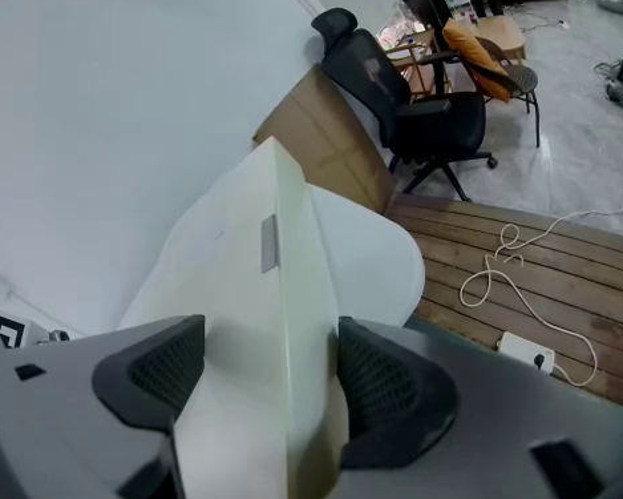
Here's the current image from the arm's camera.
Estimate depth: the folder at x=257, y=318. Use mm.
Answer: 85 millimetres
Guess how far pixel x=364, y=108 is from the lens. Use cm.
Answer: 104.8 centimetres
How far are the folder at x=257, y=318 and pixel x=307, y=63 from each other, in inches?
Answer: 45.7 inches
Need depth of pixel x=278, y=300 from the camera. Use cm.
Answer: 8.4 centimetres
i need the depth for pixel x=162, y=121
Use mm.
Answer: 466 millimetres
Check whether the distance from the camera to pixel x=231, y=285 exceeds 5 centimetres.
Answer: yes
